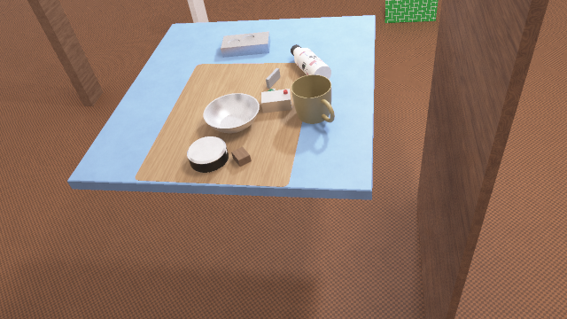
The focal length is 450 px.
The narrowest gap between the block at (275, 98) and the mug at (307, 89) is 14 millimetres.
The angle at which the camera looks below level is 43°.
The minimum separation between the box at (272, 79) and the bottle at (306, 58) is 51 millimetres.
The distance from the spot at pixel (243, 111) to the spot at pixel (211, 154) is 183 millimetres.
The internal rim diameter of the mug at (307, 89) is 87 millimetres.
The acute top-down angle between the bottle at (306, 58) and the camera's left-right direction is 65°.
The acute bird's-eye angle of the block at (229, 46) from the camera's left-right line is 2°.
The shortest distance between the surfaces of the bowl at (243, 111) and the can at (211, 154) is 21 millimetres.
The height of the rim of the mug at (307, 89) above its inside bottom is 73 millimetres.
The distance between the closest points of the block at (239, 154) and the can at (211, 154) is 9 millimetres.
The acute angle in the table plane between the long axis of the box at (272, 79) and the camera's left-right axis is 60°.
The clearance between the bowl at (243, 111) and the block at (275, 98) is 11 millimetres.
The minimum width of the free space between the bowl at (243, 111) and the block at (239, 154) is 49 millimetres.
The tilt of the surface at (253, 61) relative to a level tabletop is 1°.
